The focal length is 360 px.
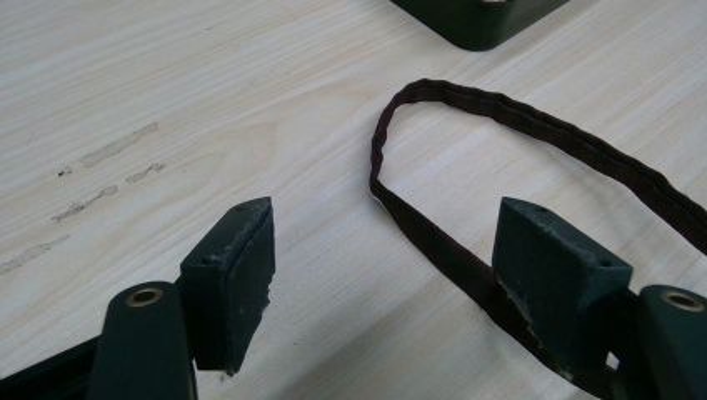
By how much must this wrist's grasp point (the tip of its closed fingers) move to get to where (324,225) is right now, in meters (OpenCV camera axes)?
(-0.023, 0.005, 0.045)

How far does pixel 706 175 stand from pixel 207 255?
218mm

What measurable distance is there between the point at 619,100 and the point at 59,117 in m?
0.298

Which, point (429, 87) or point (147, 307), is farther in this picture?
point (429, 87)

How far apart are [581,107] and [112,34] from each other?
0.276 metres

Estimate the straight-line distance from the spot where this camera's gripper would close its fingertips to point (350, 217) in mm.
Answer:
48

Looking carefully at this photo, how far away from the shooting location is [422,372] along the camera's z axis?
5.07 inches

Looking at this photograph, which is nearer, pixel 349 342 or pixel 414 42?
pixel 349 342

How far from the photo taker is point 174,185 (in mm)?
168

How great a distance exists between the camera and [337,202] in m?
0.163

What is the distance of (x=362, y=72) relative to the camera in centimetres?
20.2

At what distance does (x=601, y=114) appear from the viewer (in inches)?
7.35

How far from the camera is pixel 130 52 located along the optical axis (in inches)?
8.39

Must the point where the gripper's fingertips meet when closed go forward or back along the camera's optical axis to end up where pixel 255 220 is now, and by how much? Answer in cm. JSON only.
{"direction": "back", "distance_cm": 2.8}

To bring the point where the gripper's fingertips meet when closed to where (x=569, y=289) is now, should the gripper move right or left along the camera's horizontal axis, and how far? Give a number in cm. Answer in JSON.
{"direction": "right", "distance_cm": 3.3}

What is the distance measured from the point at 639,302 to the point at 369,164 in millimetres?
121

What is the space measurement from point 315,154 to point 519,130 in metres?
0.103

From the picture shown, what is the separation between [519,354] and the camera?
13.1 cm

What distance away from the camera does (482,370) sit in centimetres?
12.9

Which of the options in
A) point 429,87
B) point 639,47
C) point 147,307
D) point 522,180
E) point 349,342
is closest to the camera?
point 147,307

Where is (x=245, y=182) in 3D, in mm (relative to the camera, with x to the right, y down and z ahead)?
(-49, -8, 168)

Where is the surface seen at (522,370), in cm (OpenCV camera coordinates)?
(6.1, 6.2, 12.8)

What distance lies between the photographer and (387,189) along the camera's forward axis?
0.163 meters

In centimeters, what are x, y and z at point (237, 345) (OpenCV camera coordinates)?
(-2.3, 2.9, 7.2)

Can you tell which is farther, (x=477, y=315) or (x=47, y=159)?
(x=47, y=159)

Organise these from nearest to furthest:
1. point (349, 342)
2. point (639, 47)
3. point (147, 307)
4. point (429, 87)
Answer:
point (147, 307) < point (349, 342) < point (429, 87) < point (639, 47)

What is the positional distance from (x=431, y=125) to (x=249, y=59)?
11.2 cm
